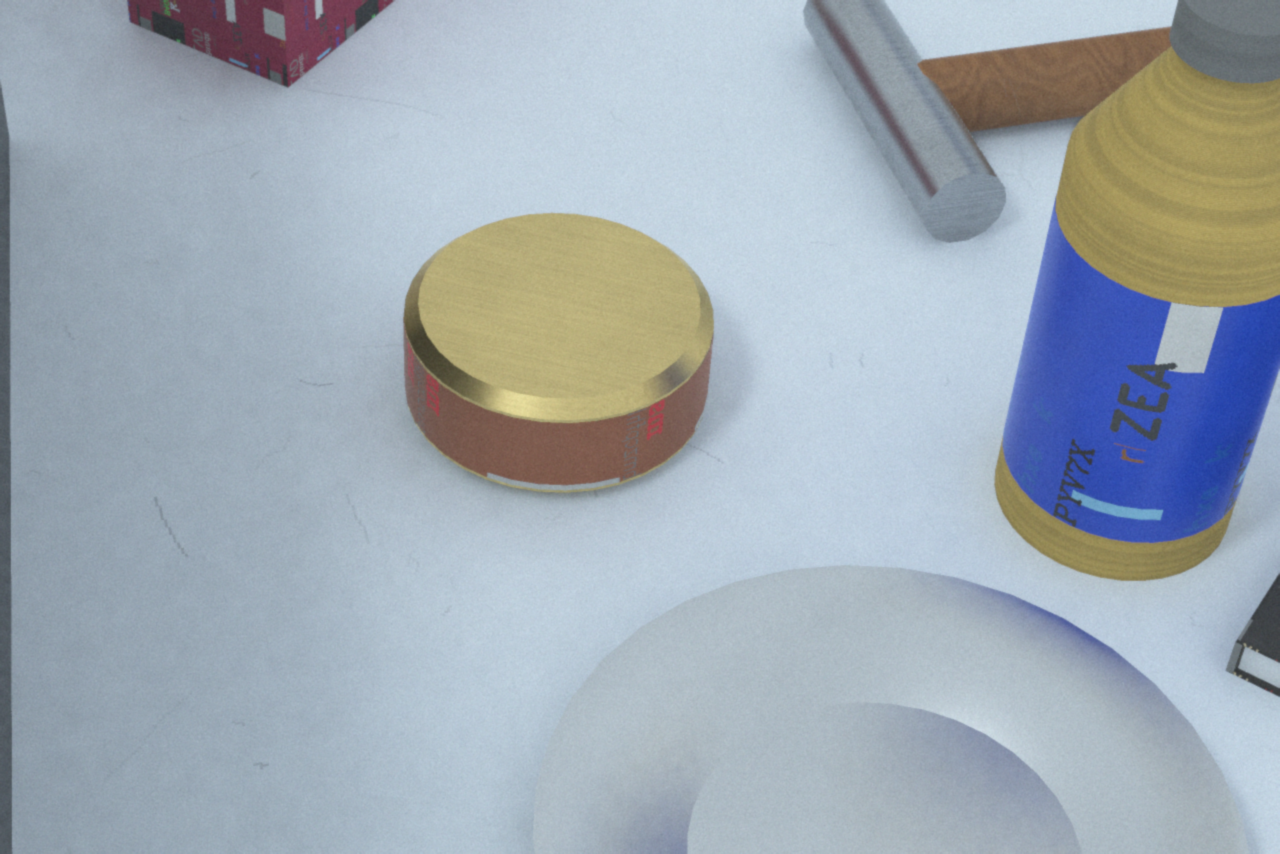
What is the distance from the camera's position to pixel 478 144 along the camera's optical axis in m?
0.758

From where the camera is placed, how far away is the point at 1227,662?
617mm

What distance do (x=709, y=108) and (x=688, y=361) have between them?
0.534ft

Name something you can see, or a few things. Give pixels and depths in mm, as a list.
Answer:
- bottle (1155, 309): 573 mm

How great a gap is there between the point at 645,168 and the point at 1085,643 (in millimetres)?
233

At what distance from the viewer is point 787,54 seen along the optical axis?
80.2cm

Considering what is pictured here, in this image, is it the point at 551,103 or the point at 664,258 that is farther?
the point at 551,103

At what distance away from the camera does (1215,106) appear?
551 millimetres

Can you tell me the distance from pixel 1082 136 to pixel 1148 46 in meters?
0.208

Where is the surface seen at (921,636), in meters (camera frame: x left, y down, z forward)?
(-0.071, 0.053, 0.603)

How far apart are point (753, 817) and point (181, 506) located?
0.179 m

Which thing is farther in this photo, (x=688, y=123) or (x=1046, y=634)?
(x=688, y=123)

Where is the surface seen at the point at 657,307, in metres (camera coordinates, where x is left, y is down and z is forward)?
(-0.005, -0.033, 0.652)

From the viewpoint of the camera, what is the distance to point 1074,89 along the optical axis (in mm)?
766

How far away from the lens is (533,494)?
2.124ft

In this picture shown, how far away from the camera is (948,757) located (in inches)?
23.02

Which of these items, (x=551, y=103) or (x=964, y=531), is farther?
(x=551, y=103)

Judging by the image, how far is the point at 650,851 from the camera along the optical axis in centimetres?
55.5
